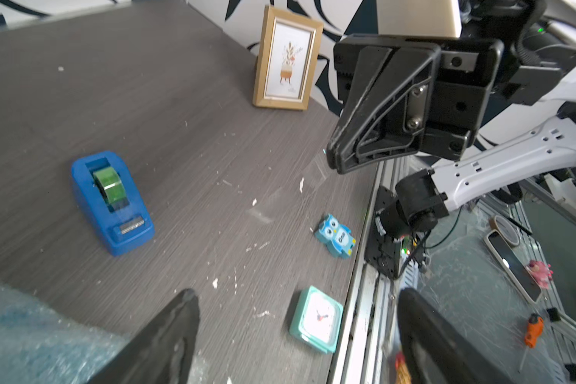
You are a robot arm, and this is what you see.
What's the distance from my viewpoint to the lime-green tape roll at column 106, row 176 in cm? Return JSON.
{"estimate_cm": 30}
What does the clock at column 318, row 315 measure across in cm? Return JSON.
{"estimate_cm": 7}
